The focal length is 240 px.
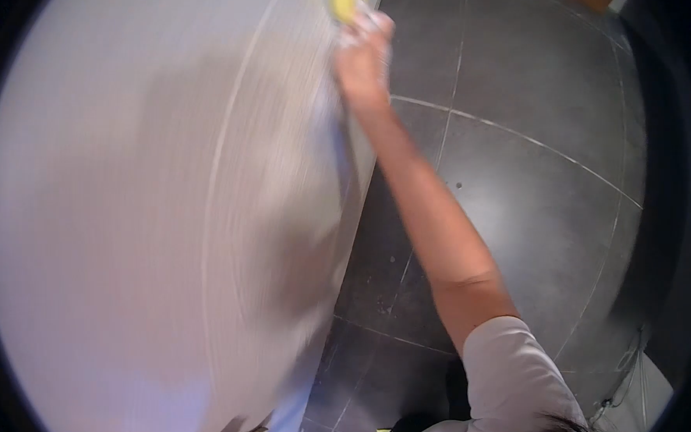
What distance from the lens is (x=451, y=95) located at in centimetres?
49.0

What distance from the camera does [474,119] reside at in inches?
18.94

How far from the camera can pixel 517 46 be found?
1.322 ft

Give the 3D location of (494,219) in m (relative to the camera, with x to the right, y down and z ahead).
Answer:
(0.355, 0.007, 0.494)

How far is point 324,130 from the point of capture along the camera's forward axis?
275mm

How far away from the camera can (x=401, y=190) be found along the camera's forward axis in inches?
9.44

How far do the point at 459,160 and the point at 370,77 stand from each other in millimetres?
391

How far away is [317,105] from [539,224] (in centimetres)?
57.1

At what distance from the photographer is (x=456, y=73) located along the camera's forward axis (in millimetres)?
477

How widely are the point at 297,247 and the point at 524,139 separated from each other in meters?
0.559

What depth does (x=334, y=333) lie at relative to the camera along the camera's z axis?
659 millimetres

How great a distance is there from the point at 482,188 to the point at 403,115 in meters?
0.255

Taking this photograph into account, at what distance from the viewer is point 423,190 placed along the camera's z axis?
0.229 metres

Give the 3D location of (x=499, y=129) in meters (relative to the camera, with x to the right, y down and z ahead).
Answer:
(0.368, -0.208, 0.461)

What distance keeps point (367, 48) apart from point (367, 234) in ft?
1.496

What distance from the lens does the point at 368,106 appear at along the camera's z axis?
210mm

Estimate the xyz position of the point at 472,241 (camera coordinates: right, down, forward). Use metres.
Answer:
(0.135, 0.027, 0.230)

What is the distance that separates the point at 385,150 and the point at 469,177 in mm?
373
